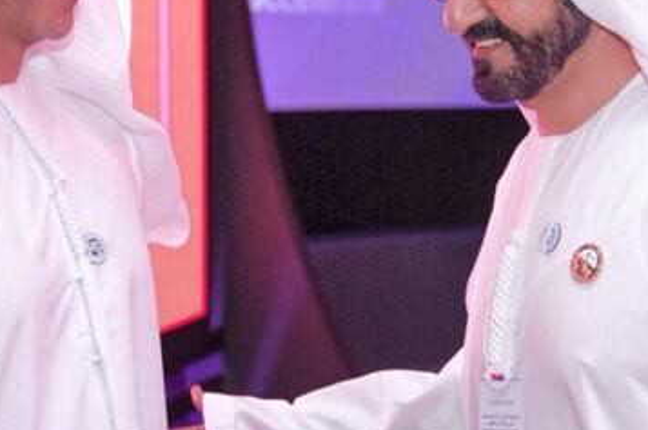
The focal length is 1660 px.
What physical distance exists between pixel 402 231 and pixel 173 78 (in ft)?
4.10

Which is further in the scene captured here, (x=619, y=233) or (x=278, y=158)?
(x=278, y=158)

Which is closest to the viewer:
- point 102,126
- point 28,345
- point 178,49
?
point 28,345

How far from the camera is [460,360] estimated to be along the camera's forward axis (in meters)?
2.70

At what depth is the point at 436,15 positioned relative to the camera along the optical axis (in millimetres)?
5971

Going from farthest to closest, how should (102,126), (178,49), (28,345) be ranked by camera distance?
(178,49) > (102,126) > (28,345)

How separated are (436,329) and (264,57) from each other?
1135mm

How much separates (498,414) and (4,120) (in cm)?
81

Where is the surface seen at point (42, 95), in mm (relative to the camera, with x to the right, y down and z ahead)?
(-420, -179, 2464)

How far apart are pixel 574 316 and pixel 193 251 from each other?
320 centimetres

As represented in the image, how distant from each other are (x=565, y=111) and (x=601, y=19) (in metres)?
0.19

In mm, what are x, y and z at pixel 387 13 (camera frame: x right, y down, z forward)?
(227, -722, 5947)

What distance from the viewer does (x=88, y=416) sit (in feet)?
7.28

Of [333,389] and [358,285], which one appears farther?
[358,285]

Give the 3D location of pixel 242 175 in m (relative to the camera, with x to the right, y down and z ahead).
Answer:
(-0.28, -0.14, 5.61)

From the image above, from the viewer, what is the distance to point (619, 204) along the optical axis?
2.28 metres

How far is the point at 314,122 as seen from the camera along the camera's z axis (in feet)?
19.8

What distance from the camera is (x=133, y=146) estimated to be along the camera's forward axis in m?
2.62

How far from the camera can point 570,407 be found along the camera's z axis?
226 centimetres

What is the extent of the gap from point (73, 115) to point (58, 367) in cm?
47

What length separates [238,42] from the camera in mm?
5543

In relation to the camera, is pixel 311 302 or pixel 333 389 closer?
pixel 333 389

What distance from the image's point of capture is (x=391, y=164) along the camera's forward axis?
6168 mm
